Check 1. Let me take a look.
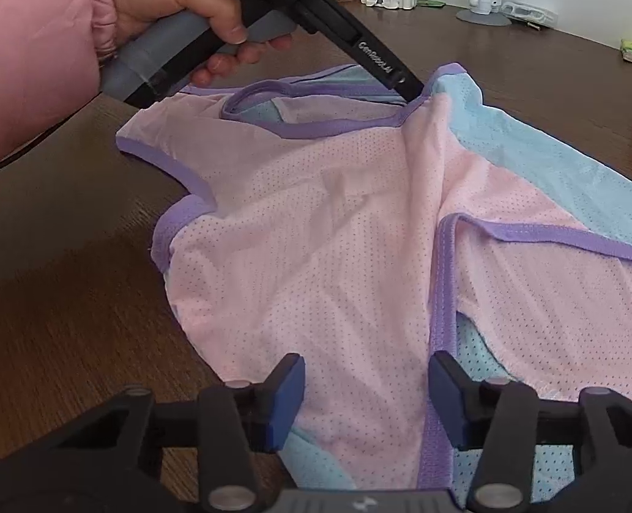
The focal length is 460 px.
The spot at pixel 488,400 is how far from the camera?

About 3.7 in.

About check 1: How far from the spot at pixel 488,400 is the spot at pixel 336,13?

About 8.2 in.

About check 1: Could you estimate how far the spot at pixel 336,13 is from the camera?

About 8.7 in.

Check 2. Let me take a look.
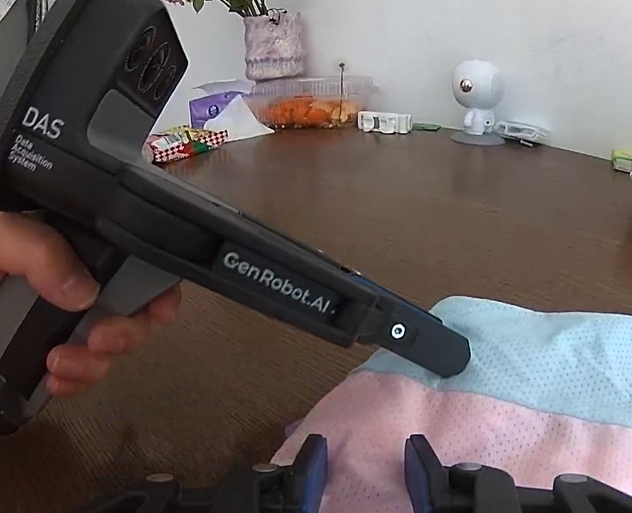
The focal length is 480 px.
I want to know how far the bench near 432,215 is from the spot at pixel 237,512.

About 15.4 in.

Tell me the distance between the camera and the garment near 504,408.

About 6.6 in.

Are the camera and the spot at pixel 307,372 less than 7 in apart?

No.

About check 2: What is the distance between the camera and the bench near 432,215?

About 17.1 in.

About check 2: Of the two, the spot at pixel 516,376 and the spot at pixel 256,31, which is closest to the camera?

The spot at pixel 516,376.

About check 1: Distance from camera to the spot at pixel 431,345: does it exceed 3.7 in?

Yes.

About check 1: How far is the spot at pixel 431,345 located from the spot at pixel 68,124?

About 16.8 in.

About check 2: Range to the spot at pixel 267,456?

About 7.8 in.

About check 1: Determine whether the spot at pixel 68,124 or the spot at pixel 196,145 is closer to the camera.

The spot at pixel 196,145.

